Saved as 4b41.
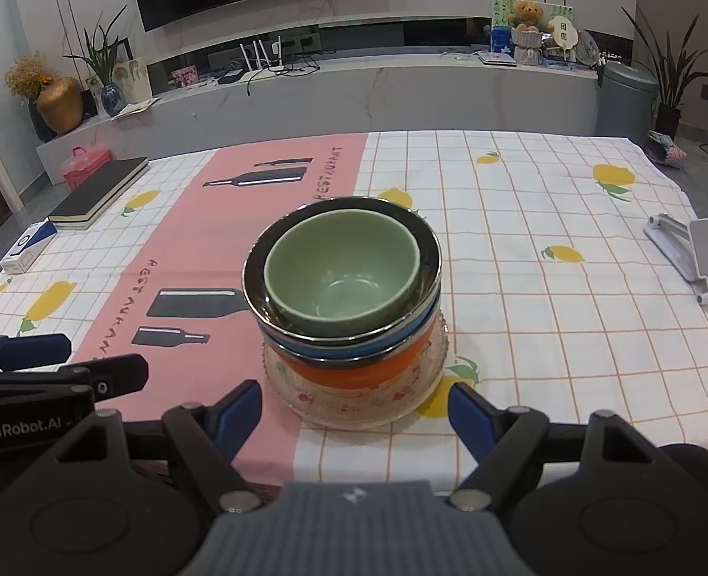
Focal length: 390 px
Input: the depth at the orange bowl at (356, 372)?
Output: 0.238 metres
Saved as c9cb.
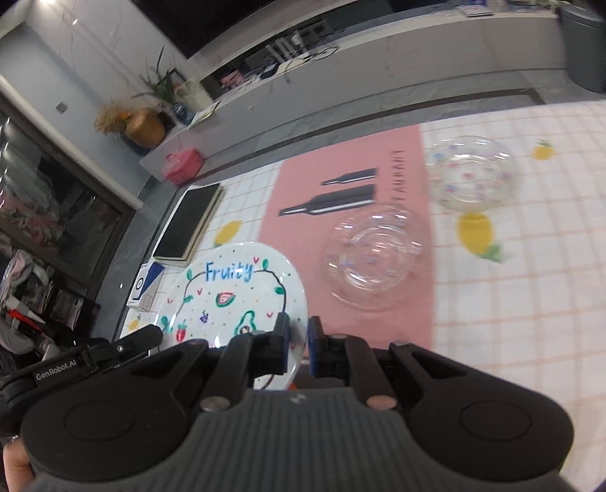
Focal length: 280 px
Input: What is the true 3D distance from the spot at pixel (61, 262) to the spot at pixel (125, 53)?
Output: 1.795 metres
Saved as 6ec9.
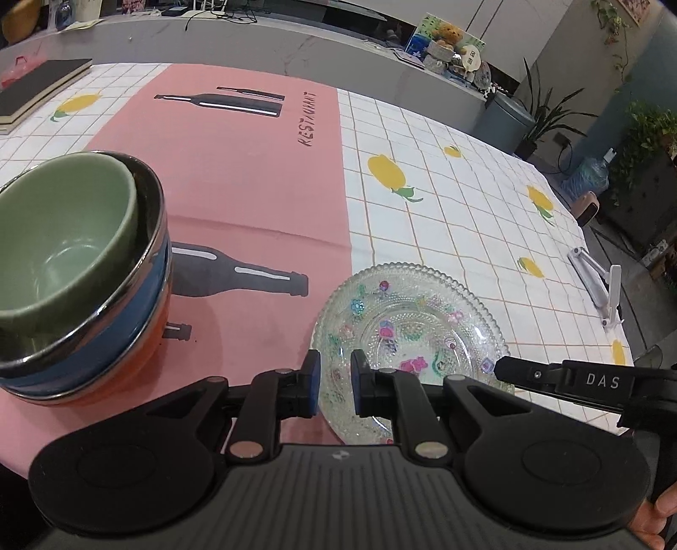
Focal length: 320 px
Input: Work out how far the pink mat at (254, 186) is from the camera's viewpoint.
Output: 0.273 metres
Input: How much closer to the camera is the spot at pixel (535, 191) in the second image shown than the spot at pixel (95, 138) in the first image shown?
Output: 1.497 metres
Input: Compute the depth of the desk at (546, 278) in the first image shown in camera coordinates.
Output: 0.375 metres
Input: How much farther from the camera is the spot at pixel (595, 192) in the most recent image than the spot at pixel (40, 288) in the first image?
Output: 1.263 metres
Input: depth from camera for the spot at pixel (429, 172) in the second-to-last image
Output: 0.378 metres
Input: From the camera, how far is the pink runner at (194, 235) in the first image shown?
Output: 0.504 metres
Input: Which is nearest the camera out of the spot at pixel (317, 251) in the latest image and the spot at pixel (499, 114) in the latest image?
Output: The spot at pixel (317, 251) in the latest image
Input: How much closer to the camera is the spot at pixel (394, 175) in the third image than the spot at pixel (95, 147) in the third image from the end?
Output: 1.450 metres
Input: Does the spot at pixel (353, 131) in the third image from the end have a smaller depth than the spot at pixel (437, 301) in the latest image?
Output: No
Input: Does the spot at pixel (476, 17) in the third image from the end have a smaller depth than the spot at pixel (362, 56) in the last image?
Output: No
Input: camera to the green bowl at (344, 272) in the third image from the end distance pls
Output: 0.283 metres
